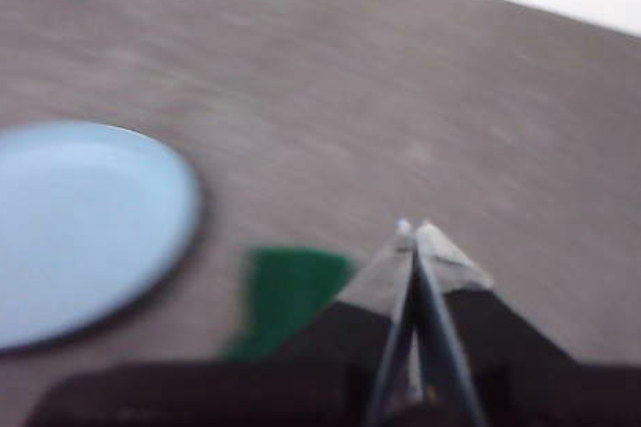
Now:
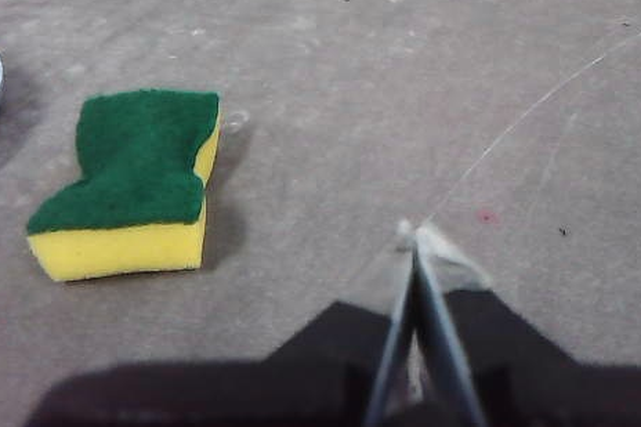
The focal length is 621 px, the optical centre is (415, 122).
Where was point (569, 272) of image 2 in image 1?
out of view
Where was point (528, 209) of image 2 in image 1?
hidden
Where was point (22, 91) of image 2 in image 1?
[203, 200]
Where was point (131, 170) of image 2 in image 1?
hidden
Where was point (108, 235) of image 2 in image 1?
hidden
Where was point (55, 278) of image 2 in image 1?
hidden
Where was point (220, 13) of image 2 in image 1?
[359, 132]
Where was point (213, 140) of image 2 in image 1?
hidden
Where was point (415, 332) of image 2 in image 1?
on the gripper
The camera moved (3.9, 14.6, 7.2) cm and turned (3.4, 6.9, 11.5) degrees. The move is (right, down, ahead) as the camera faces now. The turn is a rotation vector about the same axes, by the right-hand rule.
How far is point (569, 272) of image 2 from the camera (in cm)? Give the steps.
Same point in image 1: out of view, so can't triangulate
Depth ≈ 28.3 cm
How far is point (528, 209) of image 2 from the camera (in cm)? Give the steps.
Same point in image 1: hidden, so can't triangulate
Depth ≈ 31.6 cm
